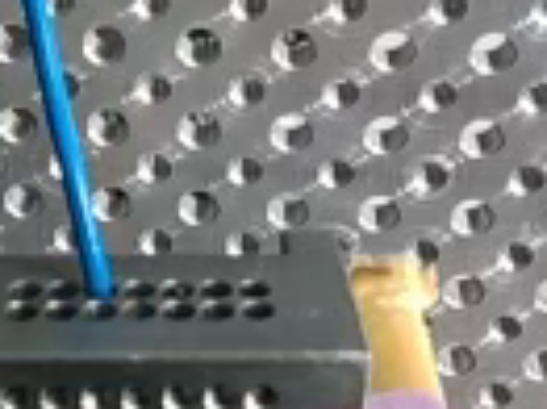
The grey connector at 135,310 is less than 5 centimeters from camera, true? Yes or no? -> No
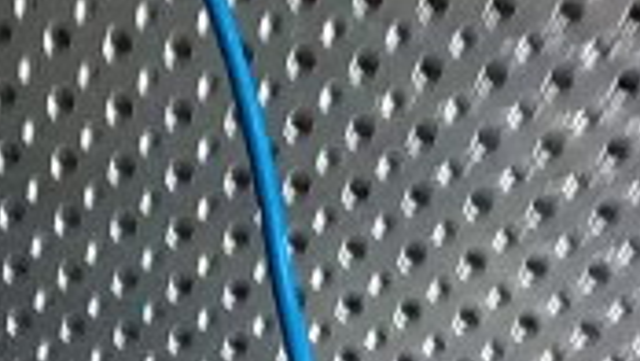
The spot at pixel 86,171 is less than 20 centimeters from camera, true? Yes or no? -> No
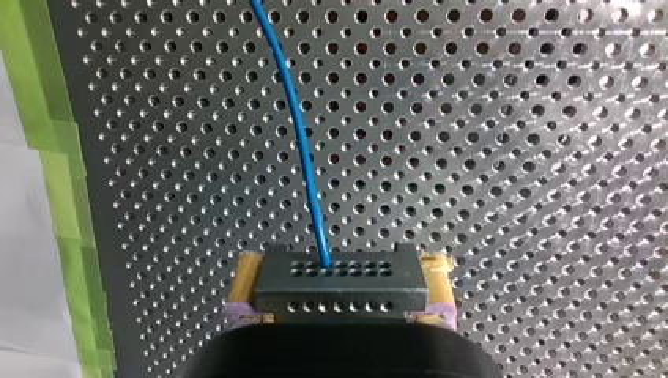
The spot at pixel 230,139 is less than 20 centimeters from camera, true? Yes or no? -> No
